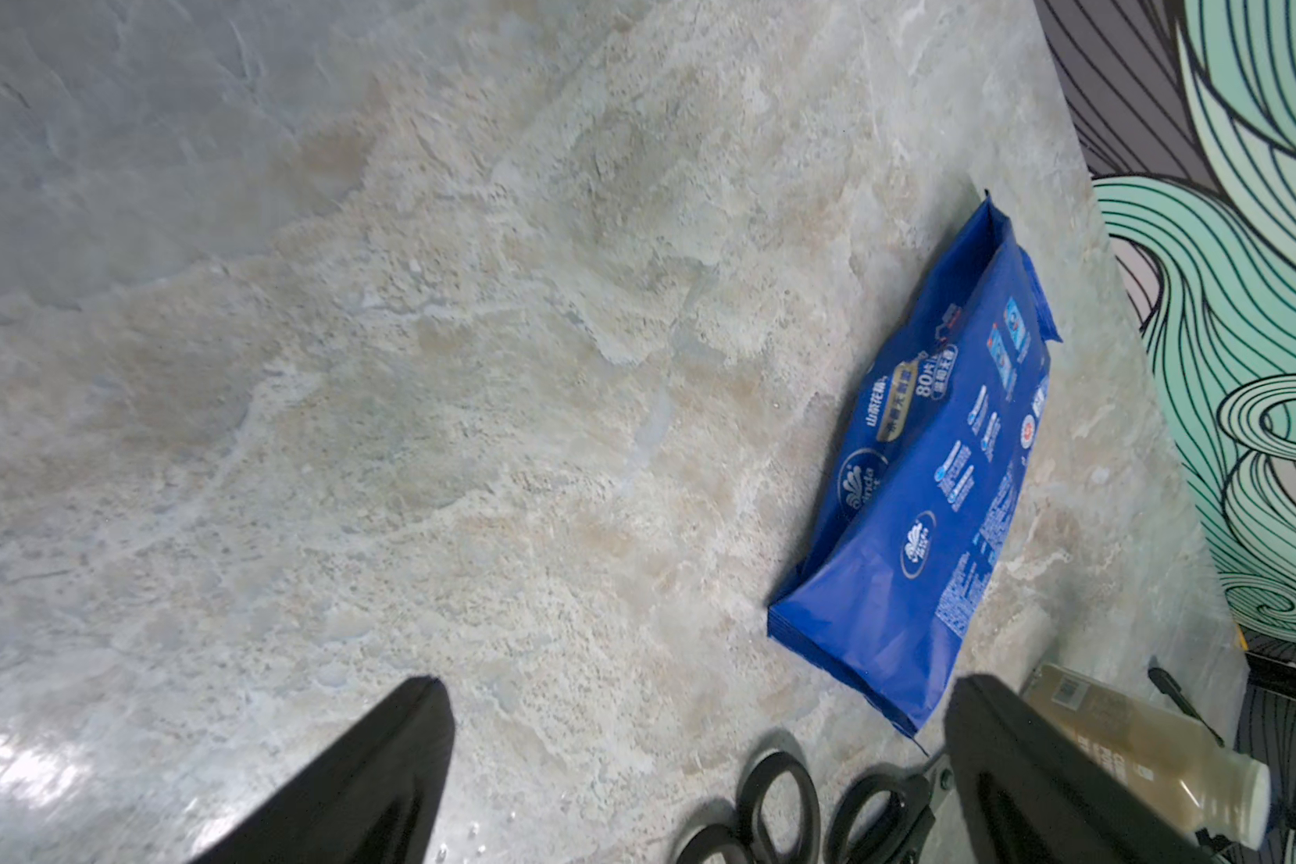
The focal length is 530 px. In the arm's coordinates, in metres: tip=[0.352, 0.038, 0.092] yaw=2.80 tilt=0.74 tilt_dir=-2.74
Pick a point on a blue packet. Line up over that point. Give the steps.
Blue packet: pixel (873, 608)
Spot straight below the gripper: (549, 578)
Offset right in the picture ~ 0.132 m
Offset up in the picture ~ -0.030 m
Picture right, in the arm's axes = (cos(yaw), sin(yaw)) = (cos(2.80), sin(2.80)) = (-0.942, 0.335)
Picture up, in the arm's axes = (-sin(yaw), cos(yaw)) = (-0.335, -0.942)
Move = offset right * picture right + offset up * picture up = 0.132 * (-0.942, 0.335) + (-0.030) * (-0.335, -0.942) = (-0.114, 0.072) m
Target = tip + move = (0.352, 0.038) + (-0.114, 0.072) = (0.238, 0.110) m
Length of the move = sqrt((-0.114)**2 + 0.072**2) = 0.135 m
Lined up to begin with (within 0.02 m)? 0.135 >= 0.02, so no
